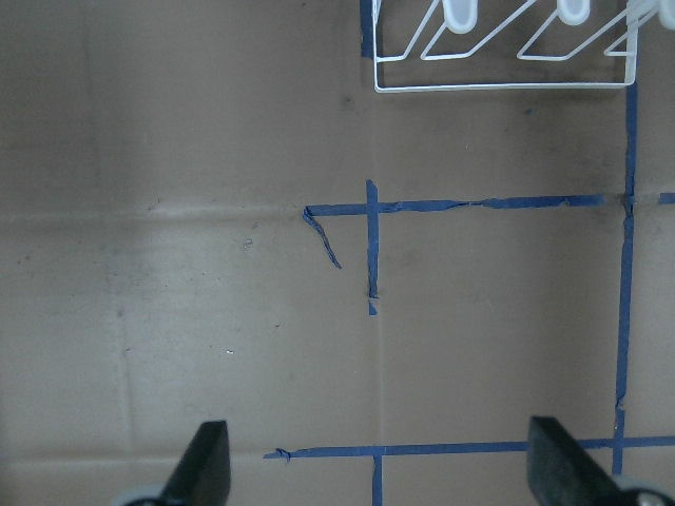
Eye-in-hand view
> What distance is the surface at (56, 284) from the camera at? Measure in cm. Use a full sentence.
The camera sees the surface at (56, 284) at a depth of 47.0 centimeters.
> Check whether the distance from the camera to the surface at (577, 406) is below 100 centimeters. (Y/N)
Y.
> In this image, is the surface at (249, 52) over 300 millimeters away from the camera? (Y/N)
Y.
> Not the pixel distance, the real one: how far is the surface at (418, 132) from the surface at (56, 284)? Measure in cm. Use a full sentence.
The distance from the surface at (418, 132) to the surface at (56, 284) is 37.2 centimeters.
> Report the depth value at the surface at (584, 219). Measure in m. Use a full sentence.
In this image, the depth of the surface at (584, 219) is roughly 0.460 meters.
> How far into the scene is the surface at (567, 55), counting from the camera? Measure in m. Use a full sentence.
The camera is separated from the surface at (567, 55) by 0.439 meters.
